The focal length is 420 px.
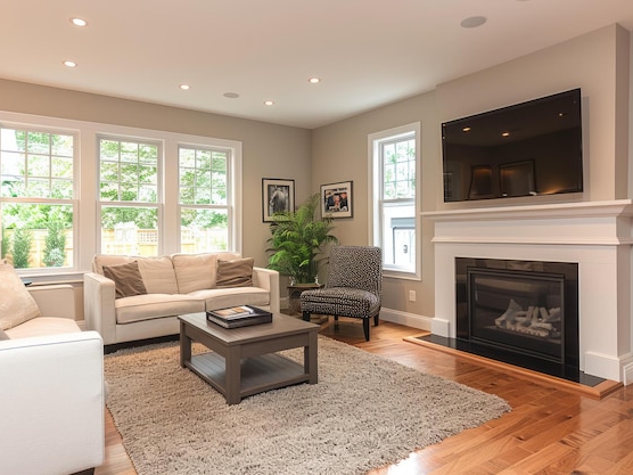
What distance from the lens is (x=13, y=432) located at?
1483mm

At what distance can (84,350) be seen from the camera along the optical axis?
163 centimetres

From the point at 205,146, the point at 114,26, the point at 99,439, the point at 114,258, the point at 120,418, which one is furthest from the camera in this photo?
the point at 205,146

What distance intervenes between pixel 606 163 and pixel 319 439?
2730mm

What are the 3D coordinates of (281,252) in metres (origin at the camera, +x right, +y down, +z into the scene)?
(-0.44, 0.19, 5.27)

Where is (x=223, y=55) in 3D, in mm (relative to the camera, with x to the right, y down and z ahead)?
(-772, -1512, 3456)

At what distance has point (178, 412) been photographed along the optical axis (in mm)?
2389

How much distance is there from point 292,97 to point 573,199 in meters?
2.90

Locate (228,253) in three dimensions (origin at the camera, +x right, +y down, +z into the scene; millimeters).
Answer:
(-1051, 189, 4949)

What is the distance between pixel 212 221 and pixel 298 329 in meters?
2.96

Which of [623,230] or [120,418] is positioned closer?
[120,418]

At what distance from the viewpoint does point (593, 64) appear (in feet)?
10.2

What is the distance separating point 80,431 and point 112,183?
3585 millimetres

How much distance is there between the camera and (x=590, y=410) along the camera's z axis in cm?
251

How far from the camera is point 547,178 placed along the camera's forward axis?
3264mm

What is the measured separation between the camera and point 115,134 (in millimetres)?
4574

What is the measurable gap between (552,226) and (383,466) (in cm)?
235

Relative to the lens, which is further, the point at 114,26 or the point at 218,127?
the point at 218,127

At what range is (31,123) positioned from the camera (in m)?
4.09

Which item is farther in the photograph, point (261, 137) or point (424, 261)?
point (261, 137)

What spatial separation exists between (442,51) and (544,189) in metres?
1.37

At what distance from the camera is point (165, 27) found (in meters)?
2.97

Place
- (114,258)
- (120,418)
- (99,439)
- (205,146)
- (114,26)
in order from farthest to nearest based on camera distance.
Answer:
(205,146), (114,258), (114,26), (120,418), (99,439)
